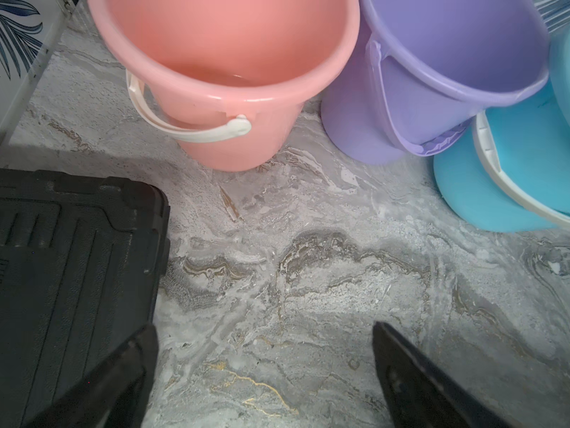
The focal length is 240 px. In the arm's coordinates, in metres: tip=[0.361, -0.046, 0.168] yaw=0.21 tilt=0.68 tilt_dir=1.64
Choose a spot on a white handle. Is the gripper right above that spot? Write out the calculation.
White handle: at (237, 127)
Going straight down, the gripper lands at: (249, 286)
Gap right in the picture ≈ -0.015 m
Gap up in the picture ≈ 0.115 m
Picture right, in the arm's axes = (cos(yaw), sin(yaw)) = (cos(0.21), sin(0.21)) = (0.978, 0.208)
Picture up, in the arm's axes = (-sin(yaw), cos(yaw)) = (-0.208, 0.978)
Move = gap right × picture right + gap up × picture up = -0.015 × (0.978, 0.208) + 0.115 × (-0.208, 0.978) = (-0.039, 0.109) m
Goal = tip + move = (0.361, -0.046) + (-0.039, 0.109) = (0.322, 0.063) m
Length of the move = √((-0.039)² + 0.109²) = 0.116 m
Lined up (within 0.02 m)? 0.116 ≥ 0.02, so no
